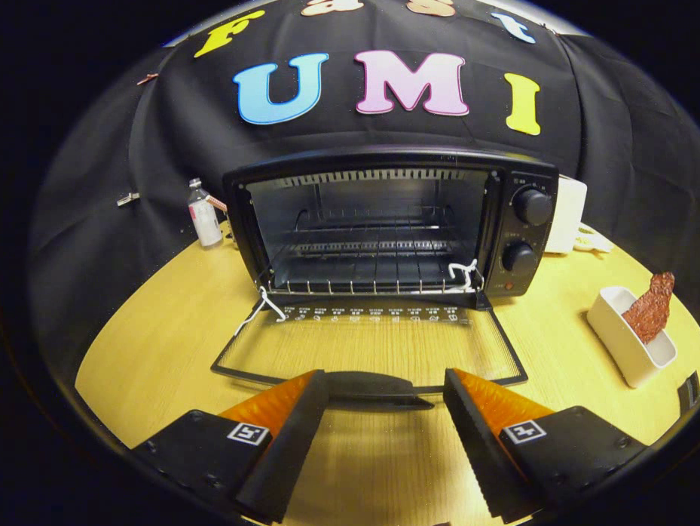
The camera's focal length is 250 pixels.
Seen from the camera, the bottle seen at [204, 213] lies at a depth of 19.1 inches.
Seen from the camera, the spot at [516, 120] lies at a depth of 22.7 inches.
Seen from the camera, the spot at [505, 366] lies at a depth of 6.6 inches.
